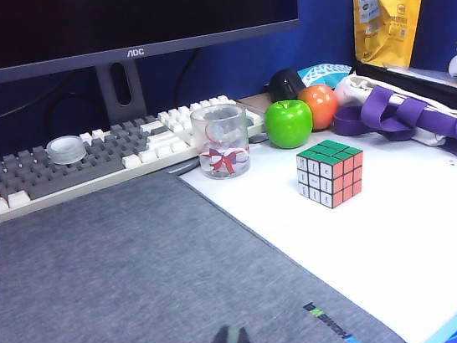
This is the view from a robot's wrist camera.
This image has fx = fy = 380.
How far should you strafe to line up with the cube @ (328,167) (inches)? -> 2.8 inches right
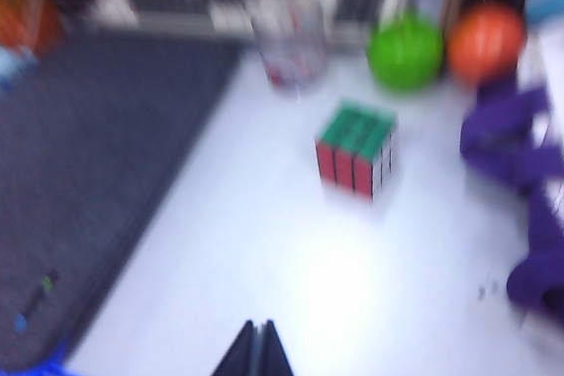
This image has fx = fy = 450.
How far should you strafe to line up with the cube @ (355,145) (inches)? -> 2.0 inches right
